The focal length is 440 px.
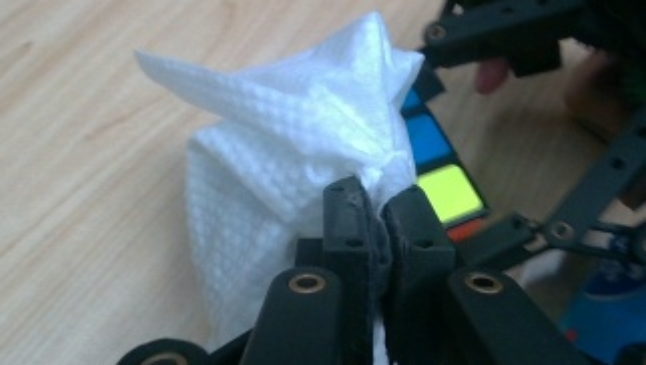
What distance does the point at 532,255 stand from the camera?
0.421 ft

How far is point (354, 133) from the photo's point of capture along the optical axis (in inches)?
3.77

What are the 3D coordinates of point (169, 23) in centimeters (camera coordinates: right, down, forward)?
(-7.5, -7.7, 21.6)

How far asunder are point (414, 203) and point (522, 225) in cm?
5.6

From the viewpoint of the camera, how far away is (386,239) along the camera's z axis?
8.6 cm

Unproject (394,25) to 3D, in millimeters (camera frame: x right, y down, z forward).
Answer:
(36, -80, 224)

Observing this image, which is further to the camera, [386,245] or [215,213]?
[215,213]

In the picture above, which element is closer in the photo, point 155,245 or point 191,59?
point 155,245

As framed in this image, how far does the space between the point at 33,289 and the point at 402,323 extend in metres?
0.144

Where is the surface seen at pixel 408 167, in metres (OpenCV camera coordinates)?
(0.019, -0.003, 0.099)

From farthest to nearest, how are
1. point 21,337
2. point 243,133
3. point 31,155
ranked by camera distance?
point 31,155 → point 21,337 → point 243,133

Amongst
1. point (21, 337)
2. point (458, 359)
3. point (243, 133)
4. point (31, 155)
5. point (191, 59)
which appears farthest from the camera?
point (191, 59)

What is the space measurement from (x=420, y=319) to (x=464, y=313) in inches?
0.57

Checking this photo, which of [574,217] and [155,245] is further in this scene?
[155,245]

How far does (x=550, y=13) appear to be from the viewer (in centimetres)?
13.4

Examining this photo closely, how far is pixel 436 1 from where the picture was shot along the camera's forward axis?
0.765ft

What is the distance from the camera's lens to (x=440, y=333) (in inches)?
2.95

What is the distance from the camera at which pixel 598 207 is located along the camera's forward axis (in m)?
0.118

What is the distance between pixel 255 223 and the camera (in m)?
0.108

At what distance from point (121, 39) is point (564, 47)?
0.724 feet

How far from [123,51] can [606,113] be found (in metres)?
0.209

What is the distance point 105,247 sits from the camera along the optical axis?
0.165 meters

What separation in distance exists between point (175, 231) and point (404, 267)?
0.389 feet
